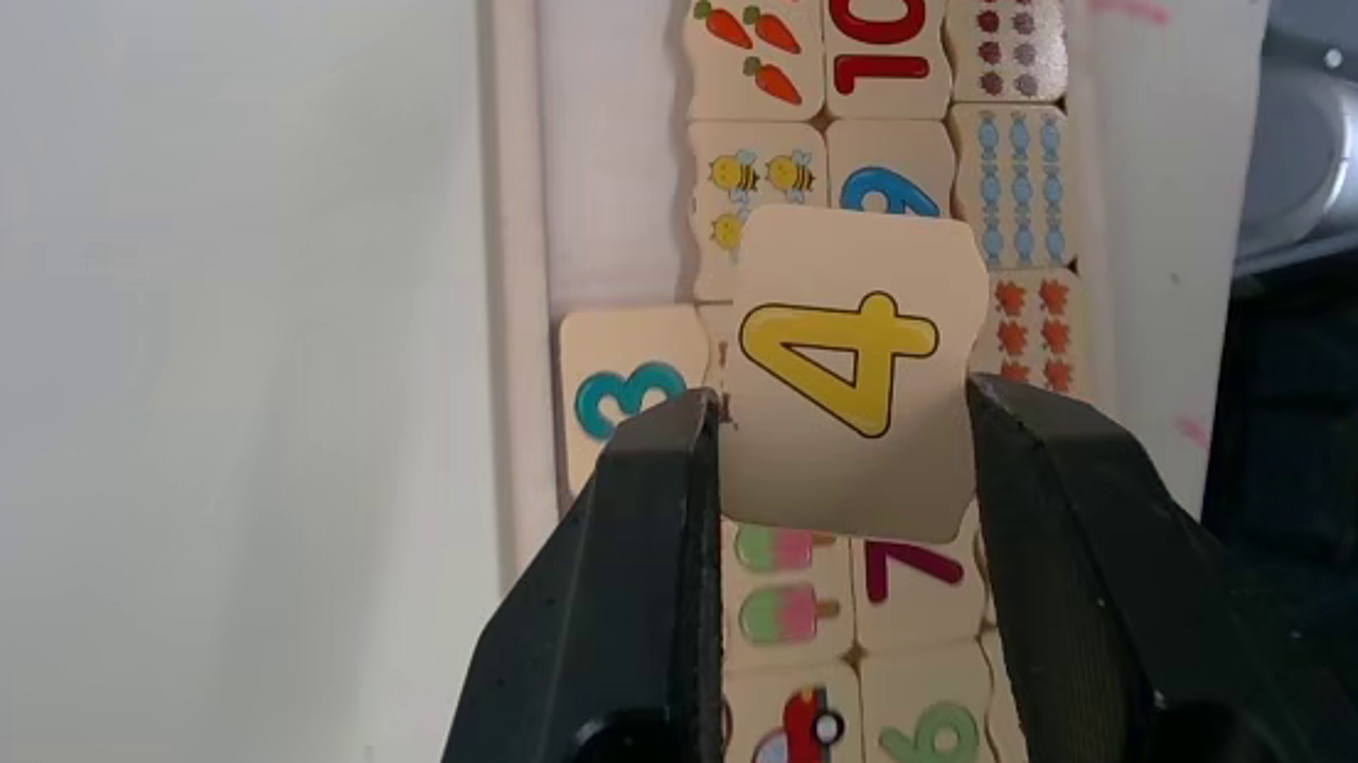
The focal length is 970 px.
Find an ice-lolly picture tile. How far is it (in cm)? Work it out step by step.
Location: (749, 30)
Edges: (684, 33), (819, 29)
Apparent size = √((819 − 684)² + (33 − 29)²) = 135 px
Real size ≈ 2.8 cm
Depth = focal length × real size ÷ apparent size = 970 × 2.8 ÷ 135 = 20.1 cm
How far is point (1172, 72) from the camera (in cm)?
22.0
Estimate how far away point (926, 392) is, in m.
0.100
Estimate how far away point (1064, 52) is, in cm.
21.1
